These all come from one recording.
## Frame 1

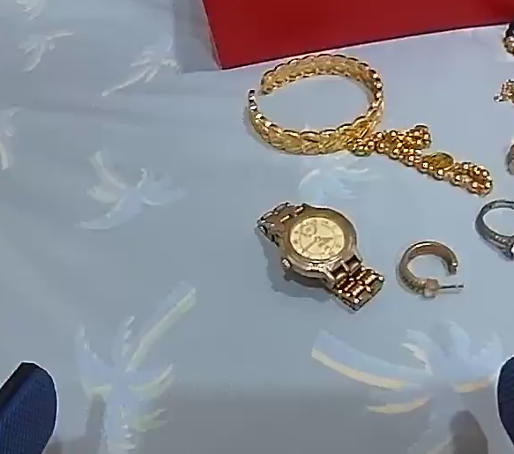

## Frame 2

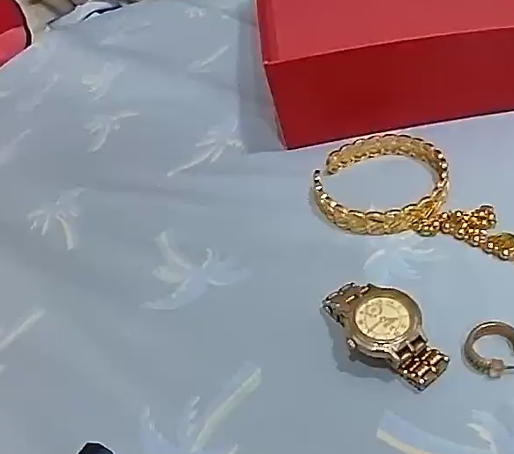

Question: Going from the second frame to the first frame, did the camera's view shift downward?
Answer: yes

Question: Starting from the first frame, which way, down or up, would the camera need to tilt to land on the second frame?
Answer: up

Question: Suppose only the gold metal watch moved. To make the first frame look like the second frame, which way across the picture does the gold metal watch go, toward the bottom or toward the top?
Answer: toward the bottom

